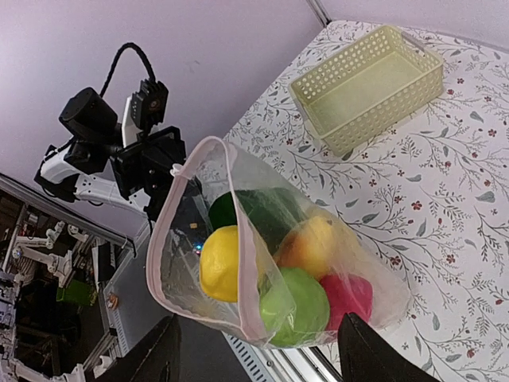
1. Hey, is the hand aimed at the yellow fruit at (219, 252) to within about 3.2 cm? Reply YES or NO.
NO
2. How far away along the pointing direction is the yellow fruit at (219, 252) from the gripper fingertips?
4.7 in
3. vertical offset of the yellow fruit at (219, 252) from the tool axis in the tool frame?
down: 2.3 in
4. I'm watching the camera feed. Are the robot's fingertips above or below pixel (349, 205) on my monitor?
below
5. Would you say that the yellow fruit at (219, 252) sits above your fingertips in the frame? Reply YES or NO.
YES
